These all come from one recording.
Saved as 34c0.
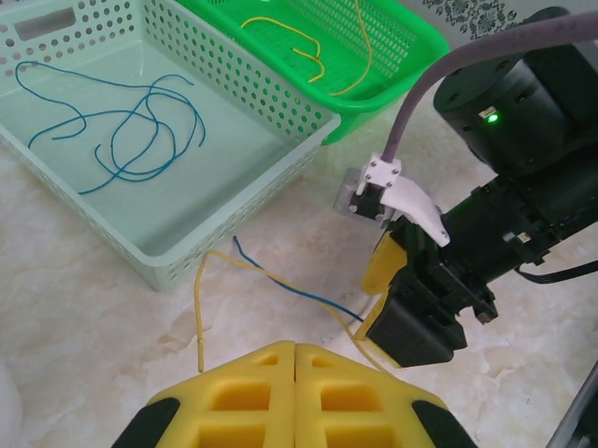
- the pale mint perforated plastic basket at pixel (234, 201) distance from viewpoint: 30.3 cm
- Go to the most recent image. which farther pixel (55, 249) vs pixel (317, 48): pixel (317, 48)
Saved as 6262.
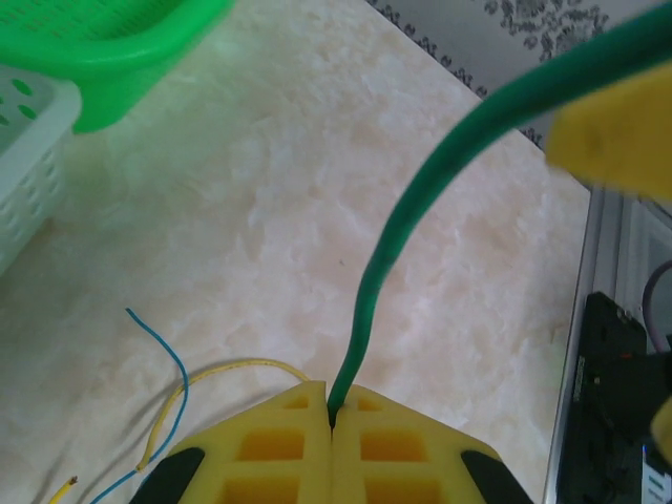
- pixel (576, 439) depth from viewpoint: 30.9 cm
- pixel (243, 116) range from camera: 30.7 cm
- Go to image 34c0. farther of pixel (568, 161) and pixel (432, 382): pixel (432, 382)
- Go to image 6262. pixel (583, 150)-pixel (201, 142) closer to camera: pixel (583, 150)
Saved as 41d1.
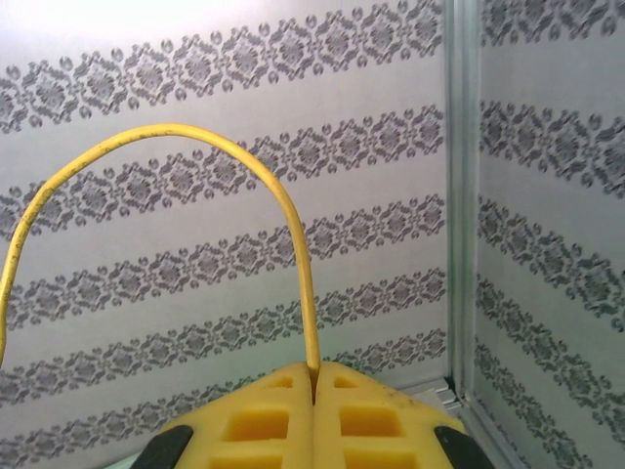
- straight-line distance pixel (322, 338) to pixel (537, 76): 49.4 cm
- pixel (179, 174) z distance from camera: 52.2 cm
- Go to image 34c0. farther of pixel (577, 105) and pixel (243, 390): pixel (577, 105)
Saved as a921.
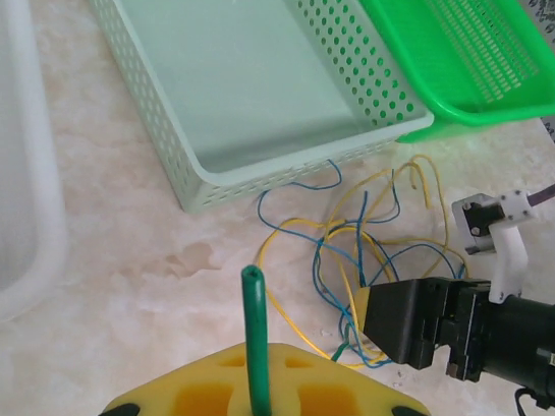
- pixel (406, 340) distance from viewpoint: 27.2 cm
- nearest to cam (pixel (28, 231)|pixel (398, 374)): pixel (28, 231)
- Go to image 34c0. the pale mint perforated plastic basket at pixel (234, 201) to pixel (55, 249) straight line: 17.8 cm
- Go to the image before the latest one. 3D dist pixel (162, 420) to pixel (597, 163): 74.1 cm
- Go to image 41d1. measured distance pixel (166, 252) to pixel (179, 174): 12.0 cm
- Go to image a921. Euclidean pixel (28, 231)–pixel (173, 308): 13.2 cm
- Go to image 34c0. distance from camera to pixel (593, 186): 19.3 cm
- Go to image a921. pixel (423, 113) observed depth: 39.6 cm
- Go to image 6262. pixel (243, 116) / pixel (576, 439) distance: 35.0 cm
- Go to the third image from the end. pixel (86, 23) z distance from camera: 27.7 cm
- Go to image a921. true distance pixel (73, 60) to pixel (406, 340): 36.5 cm
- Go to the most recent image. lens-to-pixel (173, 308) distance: 30.2 cm
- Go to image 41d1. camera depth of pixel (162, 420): 68.2 cm
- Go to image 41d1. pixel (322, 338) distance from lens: 67.6 cm
